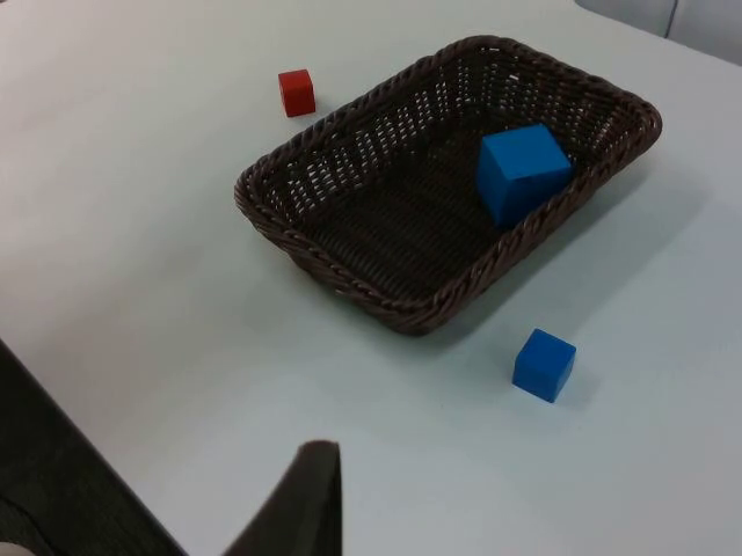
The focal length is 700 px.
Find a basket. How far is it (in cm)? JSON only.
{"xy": [366, 197], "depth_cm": 57.7}
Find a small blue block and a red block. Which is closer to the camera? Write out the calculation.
Small blue block: at (545, 359), depth: about 44.3 cm
Red block: at (297, 92), depth: about 66.1 cm
Depths: 44.3 < 66.1
Answer: small blue block
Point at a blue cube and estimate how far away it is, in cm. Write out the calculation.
Position in the image: (524, 168)
Edge pixels: (480, 192), (556, 144)
Size in pixels = sqrt((556 - 480)^2 + (192 - 144)^2) = 90 px
Actual size: about 6.7 cm
Depth = focal length * actual size / size in pixels = 700 * 6.7 / 90 = 52.1 cm
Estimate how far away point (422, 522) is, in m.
0.406
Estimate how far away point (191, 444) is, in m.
0.445
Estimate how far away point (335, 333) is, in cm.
50.0
